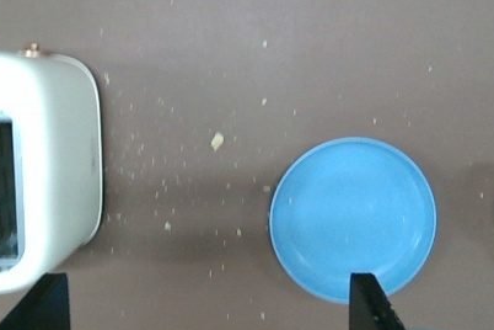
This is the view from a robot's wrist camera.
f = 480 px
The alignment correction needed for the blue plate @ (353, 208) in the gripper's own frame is 14.7 cm right and 10.4 cm down.
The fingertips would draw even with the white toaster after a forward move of 28.3 cm.
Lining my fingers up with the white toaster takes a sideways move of 21.3 cm left.
